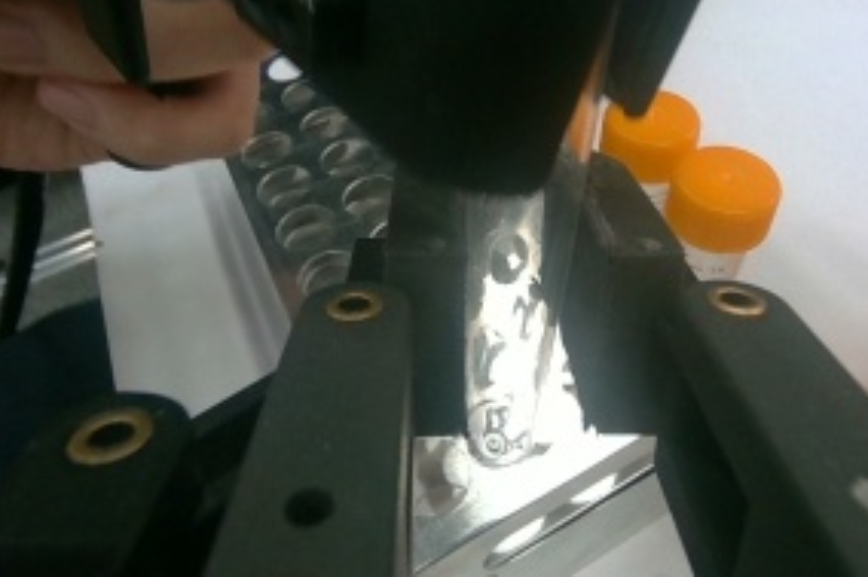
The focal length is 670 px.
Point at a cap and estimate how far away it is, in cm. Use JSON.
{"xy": [725, 187], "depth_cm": 12.9}
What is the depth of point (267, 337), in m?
0.275
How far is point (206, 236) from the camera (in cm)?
32.0
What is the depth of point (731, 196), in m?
0.127
